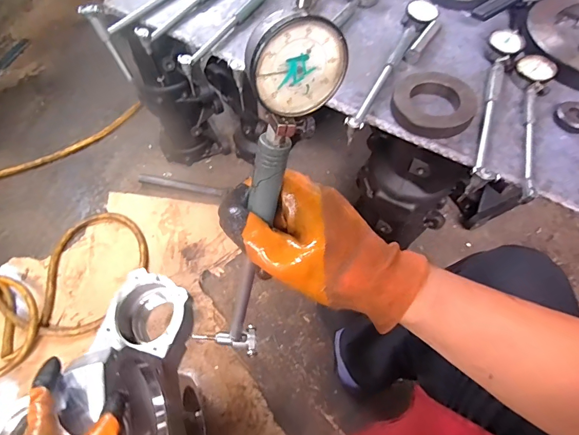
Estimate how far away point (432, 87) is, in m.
0.571
